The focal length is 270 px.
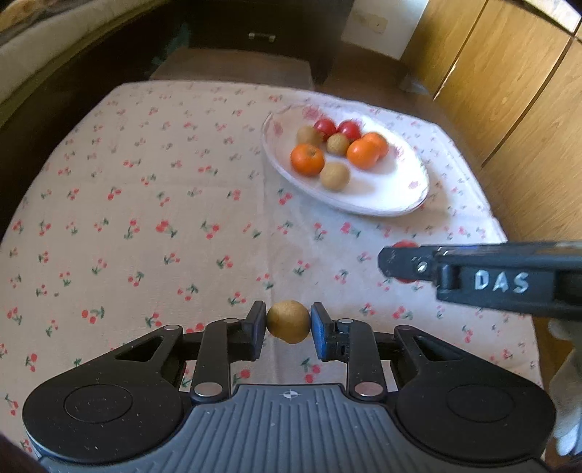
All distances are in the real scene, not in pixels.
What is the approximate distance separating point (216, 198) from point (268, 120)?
10.4 cm

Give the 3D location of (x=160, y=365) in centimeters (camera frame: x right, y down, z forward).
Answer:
(-3.8, 3.5, 6.8)

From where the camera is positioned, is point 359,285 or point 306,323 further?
point 359,285

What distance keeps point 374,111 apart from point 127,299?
0.42m

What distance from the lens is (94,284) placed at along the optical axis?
163mm

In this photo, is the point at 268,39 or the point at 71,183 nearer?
the point at 71,183

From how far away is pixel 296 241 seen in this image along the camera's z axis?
0.749 feet

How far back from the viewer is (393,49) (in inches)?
43.03

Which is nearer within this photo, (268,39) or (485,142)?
(485,142)

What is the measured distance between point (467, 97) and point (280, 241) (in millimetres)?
989

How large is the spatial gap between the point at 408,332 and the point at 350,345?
25 mm

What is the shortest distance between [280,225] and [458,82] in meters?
1.04

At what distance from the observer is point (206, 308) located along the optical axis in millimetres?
180

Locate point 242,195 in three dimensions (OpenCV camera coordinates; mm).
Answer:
(-44, -46, 242)

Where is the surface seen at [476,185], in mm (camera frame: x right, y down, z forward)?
(296, -97, 351)

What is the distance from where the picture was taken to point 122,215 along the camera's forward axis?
0.20 m

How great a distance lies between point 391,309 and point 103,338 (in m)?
0.22

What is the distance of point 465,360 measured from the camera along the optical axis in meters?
0.07

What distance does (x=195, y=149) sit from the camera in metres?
0.26

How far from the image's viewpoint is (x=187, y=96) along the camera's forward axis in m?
0.32

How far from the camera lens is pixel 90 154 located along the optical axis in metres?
0.23

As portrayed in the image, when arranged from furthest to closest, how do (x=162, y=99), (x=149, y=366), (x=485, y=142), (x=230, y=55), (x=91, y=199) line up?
1. (x=485, y=142)
2. (x=230, y=55)
3. (x=162, y=99)
4. (x=91, y=199)
5. (x=149, y=366)

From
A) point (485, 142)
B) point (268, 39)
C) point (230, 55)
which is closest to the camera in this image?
point (230, 55)
